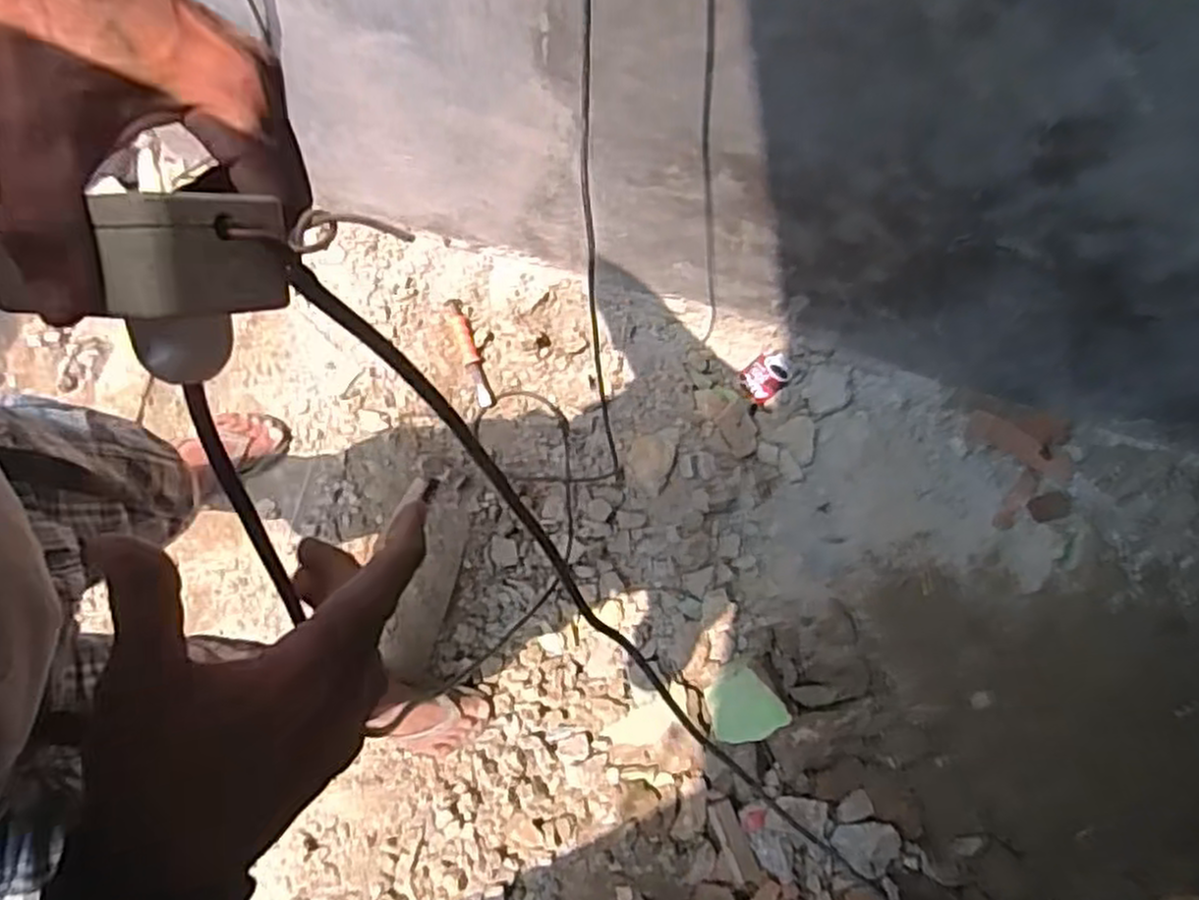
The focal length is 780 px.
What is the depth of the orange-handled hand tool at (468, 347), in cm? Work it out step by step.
Opposite edges: (452, 299), (489, 408)
Real size across the line of sight ≈ 21.1 cm
Size in the image = sqrt((489 - 452)^2 + (408 - 299)^2) = 115 px
Depth = focal length * real size / size in the image = 780 * 21.1 / 115 = 143.1 cm
